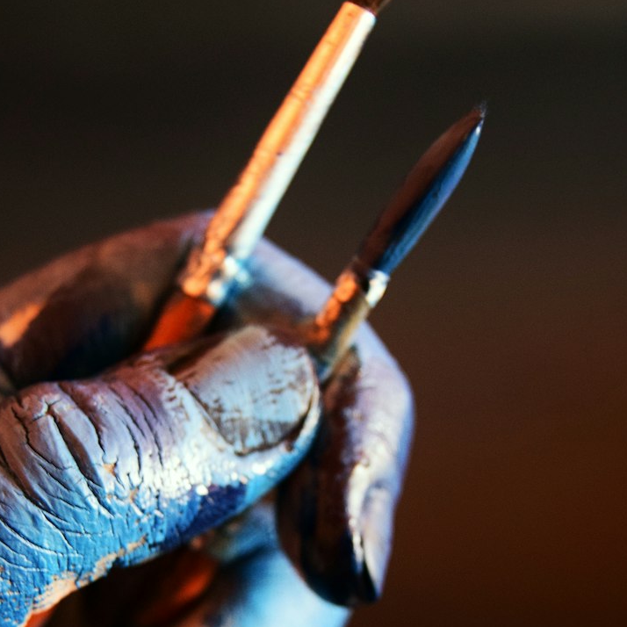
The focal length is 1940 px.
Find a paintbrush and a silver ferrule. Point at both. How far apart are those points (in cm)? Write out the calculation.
Paintbrush: pixel (392, 243), depth ≈ 24.1 cm
Silver ferrule: pixel (276, 159), depth ≈ 24.7 cm
Gap in the image plane ≈ 1.8 cm
Depth gap = 24.7 − 24.1 = 0.6 cm
Straight-line distance = √(gap in the image plane² + depth gap²) = √(1.8² + 0.6²) = 1.9 cm
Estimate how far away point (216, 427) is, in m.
0.24
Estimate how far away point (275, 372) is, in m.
0.24
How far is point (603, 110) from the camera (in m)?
0.35
